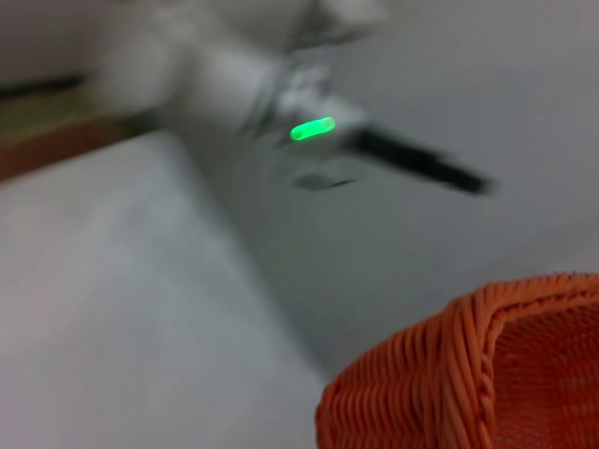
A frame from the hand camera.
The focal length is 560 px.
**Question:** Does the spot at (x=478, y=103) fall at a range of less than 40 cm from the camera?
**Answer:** No

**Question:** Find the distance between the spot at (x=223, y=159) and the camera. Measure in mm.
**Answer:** 922 mm

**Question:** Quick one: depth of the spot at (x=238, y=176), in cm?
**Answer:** 93.0 cm

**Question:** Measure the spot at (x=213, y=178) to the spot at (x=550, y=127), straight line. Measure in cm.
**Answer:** 51.2 cm

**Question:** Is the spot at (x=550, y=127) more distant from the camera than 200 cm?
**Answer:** No

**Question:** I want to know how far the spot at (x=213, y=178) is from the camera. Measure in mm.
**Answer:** 936 mm

